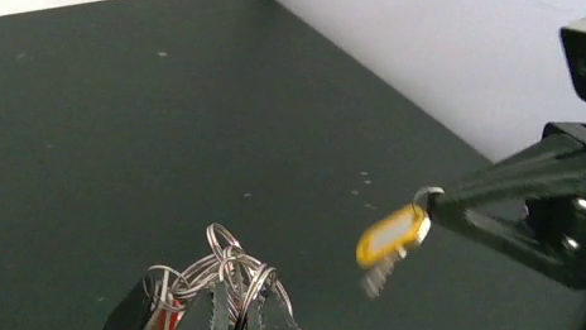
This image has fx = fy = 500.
The width of the yellow tag is 2.1 centimeters.
Based on the photo, the length of the yellow tag is estimated at 4.4 centimeters.
